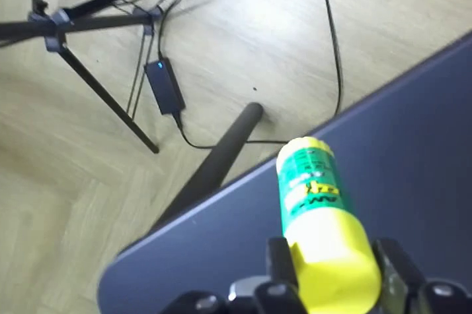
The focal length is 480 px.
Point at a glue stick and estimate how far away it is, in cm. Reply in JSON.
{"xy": [337, 269], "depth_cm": 15.3}
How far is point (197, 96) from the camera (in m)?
1.077
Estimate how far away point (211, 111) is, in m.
1.085
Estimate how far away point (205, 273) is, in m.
0.375
